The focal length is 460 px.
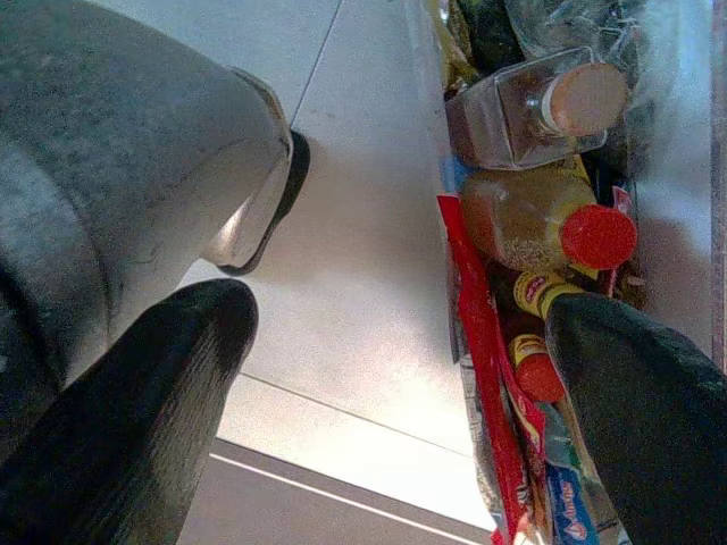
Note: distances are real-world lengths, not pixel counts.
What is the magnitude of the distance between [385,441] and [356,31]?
54.7 cm

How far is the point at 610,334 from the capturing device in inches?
3.10

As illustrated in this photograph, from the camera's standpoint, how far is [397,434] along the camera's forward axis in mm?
664

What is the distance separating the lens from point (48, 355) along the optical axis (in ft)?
0.245

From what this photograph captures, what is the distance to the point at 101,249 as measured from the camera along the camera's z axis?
0.081 m

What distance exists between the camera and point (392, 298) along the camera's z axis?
61.8 centimetres

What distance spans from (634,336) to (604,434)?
20 mm

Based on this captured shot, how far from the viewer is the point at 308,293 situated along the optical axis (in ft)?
2.026

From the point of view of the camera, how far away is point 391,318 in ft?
2.048

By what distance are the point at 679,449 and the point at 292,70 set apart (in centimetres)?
61.2

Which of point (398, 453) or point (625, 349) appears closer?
point (625, 349)

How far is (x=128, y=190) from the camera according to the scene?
90 mm

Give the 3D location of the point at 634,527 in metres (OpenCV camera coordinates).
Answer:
(0.043, 0.042, 0.073)

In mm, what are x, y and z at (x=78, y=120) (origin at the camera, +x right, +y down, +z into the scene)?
(-53, -27, 85)

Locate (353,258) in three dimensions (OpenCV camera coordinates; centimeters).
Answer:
(-1.3, -1.2, 61.1)

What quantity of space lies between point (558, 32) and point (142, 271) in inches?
13.67

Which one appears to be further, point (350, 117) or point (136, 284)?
point (350, 117)

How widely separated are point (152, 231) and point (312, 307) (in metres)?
0.530

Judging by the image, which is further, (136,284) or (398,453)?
(398,453)

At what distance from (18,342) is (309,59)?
589mm

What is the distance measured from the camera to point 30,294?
71mm
